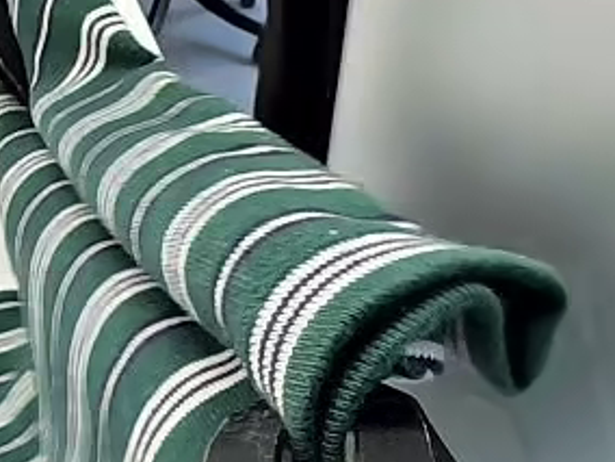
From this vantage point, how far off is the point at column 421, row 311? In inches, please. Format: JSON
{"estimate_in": 3.0}
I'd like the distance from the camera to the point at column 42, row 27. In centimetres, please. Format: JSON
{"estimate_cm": 20.7}
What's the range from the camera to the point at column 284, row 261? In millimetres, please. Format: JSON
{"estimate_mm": 86}
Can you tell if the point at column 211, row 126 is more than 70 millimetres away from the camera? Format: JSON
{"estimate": true}
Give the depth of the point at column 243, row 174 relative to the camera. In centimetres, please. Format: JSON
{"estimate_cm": 11.4}
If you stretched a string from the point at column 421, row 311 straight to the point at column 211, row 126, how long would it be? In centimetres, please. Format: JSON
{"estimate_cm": 8.1}
